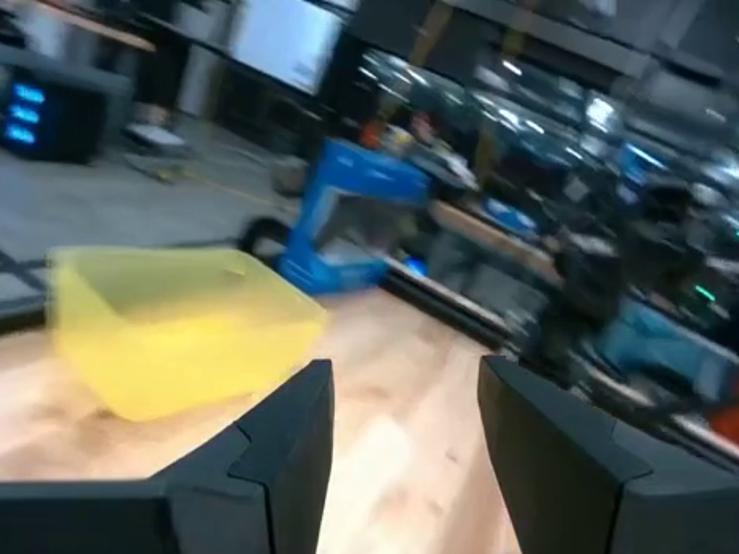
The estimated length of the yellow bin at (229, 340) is 18.9 cm.
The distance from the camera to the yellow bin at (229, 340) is 35.0 cm.
